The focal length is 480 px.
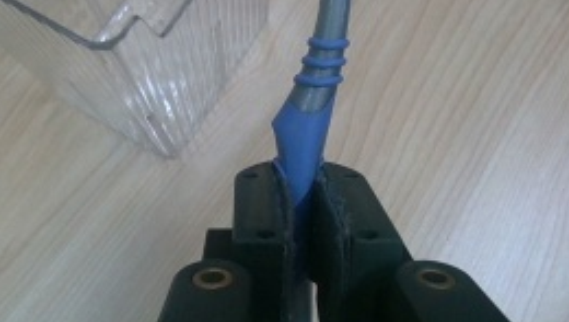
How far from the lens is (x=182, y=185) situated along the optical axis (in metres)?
0.232

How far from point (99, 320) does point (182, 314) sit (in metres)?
0.170

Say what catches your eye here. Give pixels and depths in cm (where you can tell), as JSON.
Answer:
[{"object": "toothbrush", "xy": [307, 123], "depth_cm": 9.6}, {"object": "clear plastic bin", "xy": [117, 25]}]

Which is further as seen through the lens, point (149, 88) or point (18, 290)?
point (18, 290)

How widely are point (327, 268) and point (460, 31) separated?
219mm

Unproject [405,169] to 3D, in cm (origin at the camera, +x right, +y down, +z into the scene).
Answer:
(5.9, 0.5, 23.8)

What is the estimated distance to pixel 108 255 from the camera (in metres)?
0.219

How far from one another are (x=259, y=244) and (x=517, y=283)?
0.605 ft

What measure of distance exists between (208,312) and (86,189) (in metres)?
0.188

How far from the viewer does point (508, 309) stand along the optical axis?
21.5 cm

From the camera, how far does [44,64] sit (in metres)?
0.188

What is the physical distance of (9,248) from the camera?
0.717ft

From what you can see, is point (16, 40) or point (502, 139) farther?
point (502, 139)

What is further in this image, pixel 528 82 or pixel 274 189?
pixel 528 82

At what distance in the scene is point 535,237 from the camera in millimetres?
227

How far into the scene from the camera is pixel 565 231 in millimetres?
229

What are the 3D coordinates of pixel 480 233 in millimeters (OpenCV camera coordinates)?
(91, 34, 227)

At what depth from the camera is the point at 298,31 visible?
26.4cm
